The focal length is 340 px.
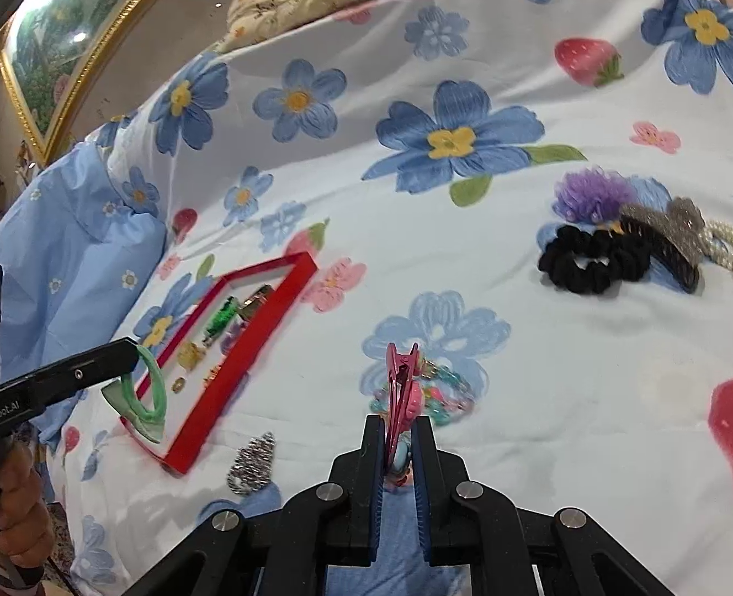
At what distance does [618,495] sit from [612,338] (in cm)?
10.1

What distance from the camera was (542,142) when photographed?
393 millimetres

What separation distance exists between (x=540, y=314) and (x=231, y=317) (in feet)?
1.278

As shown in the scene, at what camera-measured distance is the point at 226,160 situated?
656 mm

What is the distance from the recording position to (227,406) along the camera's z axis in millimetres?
294

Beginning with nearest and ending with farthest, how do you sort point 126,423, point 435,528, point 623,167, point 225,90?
point 435,528
point 623,167
point 126,423
point 225,90

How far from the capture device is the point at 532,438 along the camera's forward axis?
0.501 feet

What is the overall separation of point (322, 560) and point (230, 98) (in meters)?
0.737

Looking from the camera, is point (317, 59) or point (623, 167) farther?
point (317, 59)

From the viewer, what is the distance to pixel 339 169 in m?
0.573

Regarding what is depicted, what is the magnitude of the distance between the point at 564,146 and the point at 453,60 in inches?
9.73

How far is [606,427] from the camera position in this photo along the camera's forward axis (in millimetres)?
134

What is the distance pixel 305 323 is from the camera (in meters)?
0.340

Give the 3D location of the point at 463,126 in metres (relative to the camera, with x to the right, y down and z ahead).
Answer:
(0.148, -0.278, 0.480)

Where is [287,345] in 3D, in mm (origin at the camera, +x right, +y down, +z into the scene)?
(-77, 45, 325)

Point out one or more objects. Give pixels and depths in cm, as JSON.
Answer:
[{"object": "black scrunchie", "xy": [586, 265], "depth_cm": 20.1}, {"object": "pink hair clip", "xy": [400, 384], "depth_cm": 13.5}, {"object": "silver glitter clip", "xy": [251, 464], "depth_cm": 22.5}]

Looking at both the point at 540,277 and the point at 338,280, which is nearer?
the point at 540,277

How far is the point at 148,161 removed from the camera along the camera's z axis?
699mm
